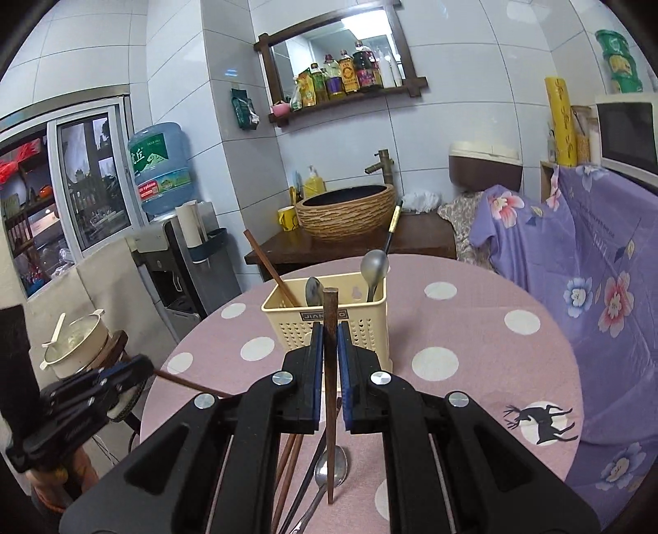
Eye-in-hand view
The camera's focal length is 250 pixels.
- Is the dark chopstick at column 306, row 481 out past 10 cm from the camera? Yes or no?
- yes
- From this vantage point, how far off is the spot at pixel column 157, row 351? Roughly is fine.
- 102 cm
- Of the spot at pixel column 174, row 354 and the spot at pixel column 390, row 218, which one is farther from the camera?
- the spot at pixel column 390, row 218
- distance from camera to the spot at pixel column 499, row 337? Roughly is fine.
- 33 cm
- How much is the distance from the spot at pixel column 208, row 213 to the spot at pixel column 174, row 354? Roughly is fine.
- 72 cm
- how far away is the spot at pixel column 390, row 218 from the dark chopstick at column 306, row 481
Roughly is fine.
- 85 cm
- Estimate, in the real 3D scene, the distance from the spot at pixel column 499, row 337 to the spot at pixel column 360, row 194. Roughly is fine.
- 89 cm
